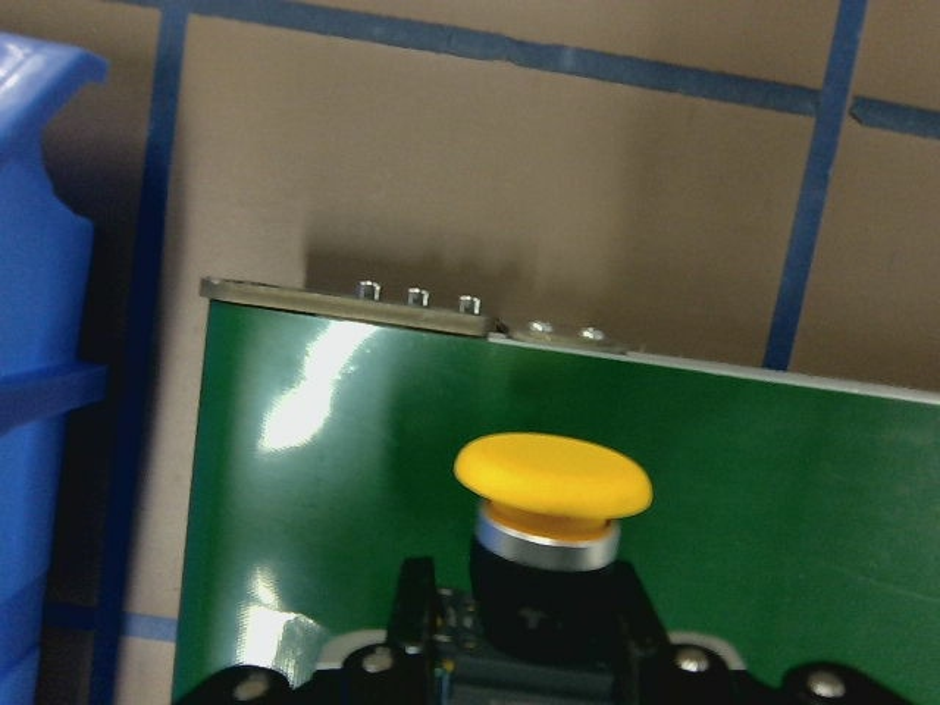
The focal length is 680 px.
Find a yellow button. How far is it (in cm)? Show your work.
Pixel: (550, 485)
Endpoints: (456, 466), (647, 504)
Size in pixels = √((647 - 456)² + (504 - 466)²) = 195 px
Real size ≈ 4.2 cm
Distance from the camera = focal length · real size / size in pixels = 680 · 4.2 / 195 = 14.6 cm
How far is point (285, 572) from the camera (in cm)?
19.8
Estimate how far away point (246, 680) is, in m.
0.104
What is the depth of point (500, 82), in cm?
24.7
